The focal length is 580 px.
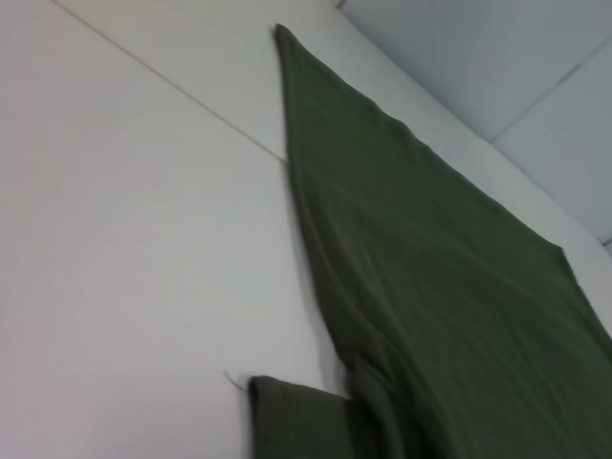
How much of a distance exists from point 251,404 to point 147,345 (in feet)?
0.160

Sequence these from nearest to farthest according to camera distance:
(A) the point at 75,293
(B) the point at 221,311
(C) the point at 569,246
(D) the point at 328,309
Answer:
(A) the point at 75,293 < (B) the point at 221,311 < (D) the point at 328,309 < (C) the point at 569,246

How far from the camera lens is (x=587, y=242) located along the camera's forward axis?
1.106m

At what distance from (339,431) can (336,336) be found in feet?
0.189

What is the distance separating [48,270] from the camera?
0.676 ft

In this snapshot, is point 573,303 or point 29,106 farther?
point 573,303

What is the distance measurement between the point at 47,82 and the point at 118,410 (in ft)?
0.549

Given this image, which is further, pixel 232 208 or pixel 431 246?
pixel 431 246

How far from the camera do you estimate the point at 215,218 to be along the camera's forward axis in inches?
11.83

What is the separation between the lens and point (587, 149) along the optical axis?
108.9 centimetres

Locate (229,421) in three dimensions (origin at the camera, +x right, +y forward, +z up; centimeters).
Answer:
(-2.6, 21.9, -7.0)

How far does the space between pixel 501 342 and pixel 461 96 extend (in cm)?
64.4

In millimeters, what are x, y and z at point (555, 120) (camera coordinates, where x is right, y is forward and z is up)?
(455, 1046, 202)

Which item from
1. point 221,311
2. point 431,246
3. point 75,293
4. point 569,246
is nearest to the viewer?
point 75,293

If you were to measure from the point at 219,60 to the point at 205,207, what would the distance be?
0.183 meters

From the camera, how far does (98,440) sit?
0.178 metres

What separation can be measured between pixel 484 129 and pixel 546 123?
0.362ft

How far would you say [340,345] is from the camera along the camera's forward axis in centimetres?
30.2

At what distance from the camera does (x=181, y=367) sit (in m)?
0.219

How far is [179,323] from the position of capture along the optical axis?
23.3 centimetres

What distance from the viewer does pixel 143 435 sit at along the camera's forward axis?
190 mm

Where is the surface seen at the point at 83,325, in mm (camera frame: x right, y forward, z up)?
(-74, 201, -32)

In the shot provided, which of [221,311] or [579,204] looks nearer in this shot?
[221,311]
